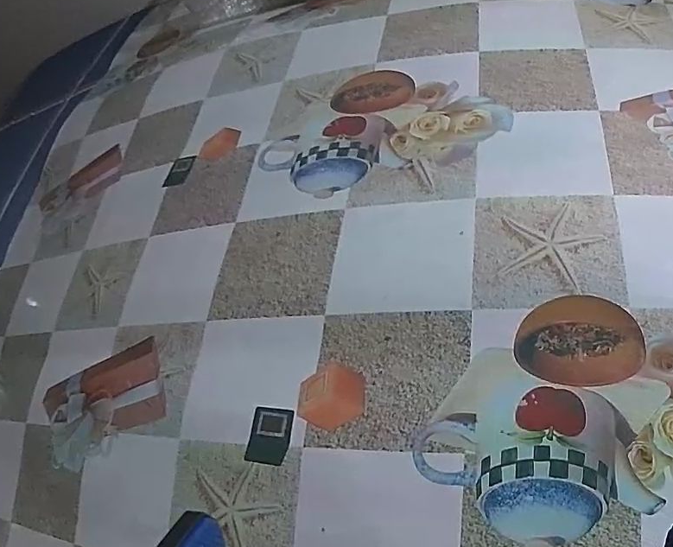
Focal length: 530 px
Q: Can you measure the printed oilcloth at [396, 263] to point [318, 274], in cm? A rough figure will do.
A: 4 centimeters.
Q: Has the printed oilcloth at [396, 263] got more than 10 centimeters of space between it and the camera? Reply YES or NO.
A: YES.
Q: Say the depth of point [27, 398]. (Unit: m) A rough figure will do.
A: 0.30 meters.
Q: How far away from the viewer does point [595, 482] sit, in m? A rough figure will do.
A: 0.17 meters.
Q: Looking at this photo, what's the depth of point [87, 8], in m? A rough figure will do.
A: 0.61 meters.
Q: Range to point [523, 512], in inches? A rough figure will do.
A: 7 inches.
